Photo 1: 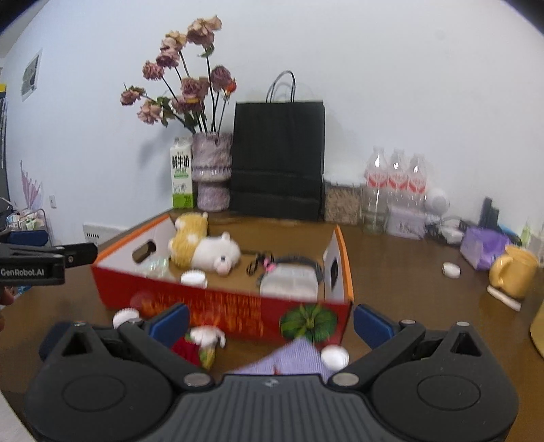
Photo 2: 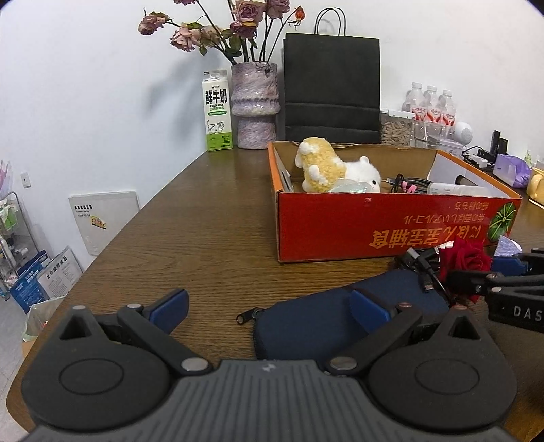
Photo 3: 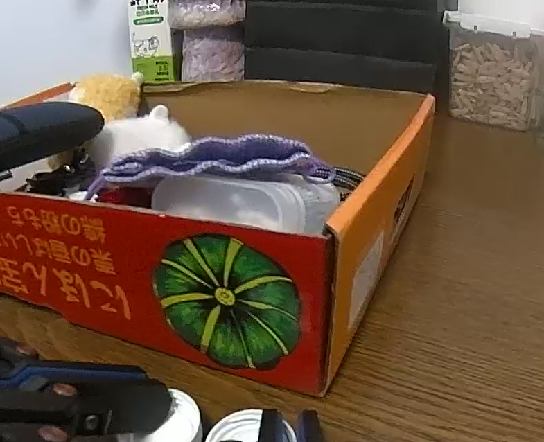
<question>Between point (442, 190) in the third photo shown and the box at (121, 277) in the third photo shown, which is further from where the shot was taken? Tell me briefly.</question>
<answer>Point (442, 190) in the third photo shown.</answer>
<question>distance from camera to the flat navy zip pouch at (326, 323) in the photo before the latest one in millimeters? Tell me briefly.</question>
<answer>146 mm from the camera.</answer>
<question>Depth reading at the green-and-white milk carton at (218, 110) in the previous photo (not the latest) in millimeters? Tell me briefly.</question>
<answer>About 638 mm.</answer>
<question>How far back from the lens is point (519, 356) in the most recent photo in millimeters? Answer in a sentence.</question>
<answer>That's 205 mm.</answer>
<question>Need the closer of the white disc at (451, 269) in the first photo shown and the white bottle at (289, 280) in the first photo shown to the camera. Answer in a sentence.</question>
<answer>The white bottle is closer.</answer>
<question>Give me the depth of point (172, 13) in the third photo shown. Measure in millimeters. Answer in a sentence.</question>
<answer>The camera is 697 mm from point (172, 13) in the third photo shown.</answer>
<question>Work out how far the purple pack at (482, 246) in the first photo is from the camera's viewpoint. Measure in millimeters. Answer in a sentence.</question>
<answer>It's roughly 417 mm from the lens.</answer>
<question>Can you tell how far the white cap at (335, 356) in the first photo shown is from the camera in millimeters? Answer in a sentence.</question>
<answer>The white cap at (335, 356) in the first photo shown sits about 239 mm away.</answer>
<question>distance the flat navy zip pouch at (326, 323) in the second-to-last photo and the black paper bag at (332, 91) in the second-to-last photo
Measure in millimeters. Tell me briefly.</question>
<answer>Straight line: 611 mm.</answer>
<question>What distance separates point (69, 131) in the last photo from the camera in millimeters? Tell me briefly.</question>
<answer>About 321 mm from the camera.</answer>
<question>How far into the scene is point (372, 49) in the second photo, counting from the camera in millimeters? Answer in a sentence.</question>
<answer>It's about 500 mm away.</answer>
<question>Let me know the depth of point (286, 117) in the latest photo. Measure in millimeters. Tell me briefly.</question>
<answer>Around 392 mm.</answer>
